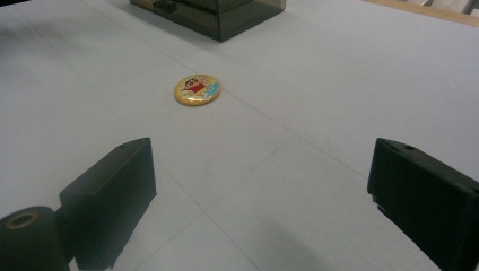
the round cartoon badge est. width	0.043 m
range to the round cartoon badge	0.231 m
